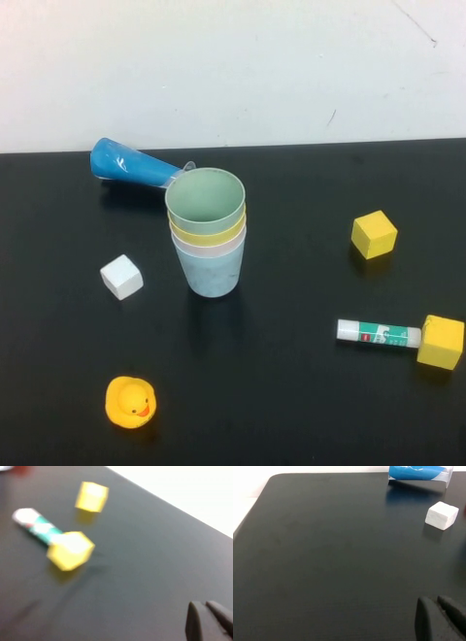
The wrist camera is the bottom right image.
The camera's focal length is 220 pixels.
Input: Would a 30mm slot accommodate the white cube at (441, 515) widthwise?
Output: no
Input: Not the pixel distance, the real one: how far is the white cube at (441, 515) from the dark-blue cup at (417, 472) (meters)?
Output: approx. 0.18m
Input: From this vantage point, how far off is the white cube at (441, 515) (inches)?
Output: approx. 14in
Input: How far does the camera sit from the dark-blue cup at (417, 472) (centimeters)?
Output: approx. 49cm
